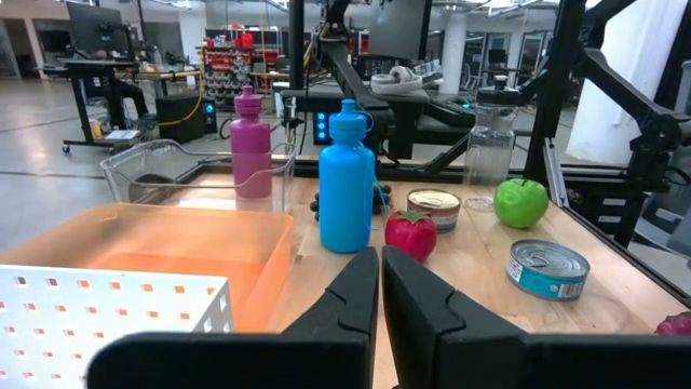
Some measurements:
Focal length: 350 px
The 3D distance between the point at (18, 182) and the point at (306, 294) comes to 401.1 cm.
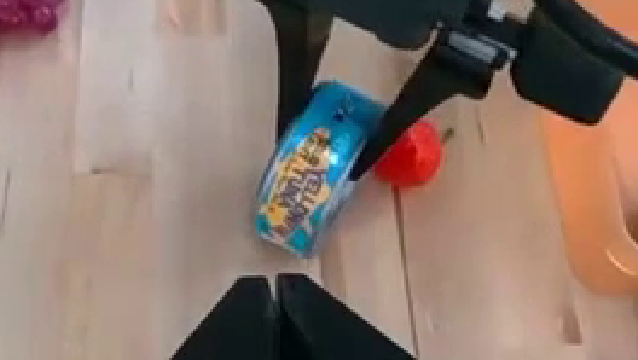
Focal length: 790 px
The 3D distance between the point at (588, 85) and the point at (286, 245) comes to 15.6 cm.
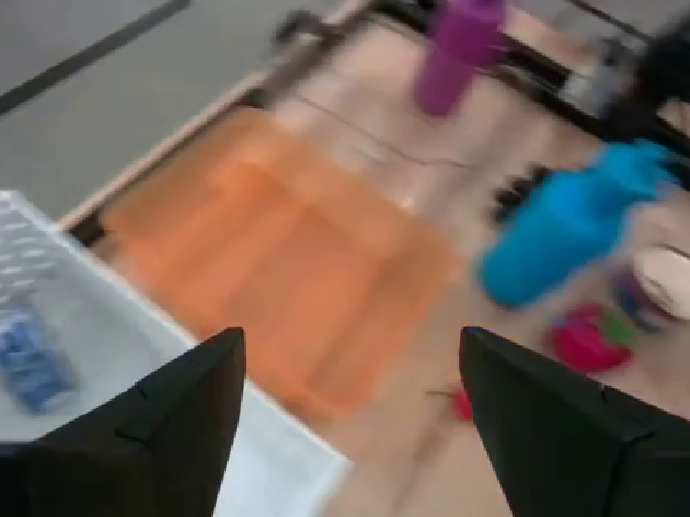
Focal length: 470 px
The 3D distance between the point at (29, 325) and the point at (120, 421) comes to 29.0 cm.
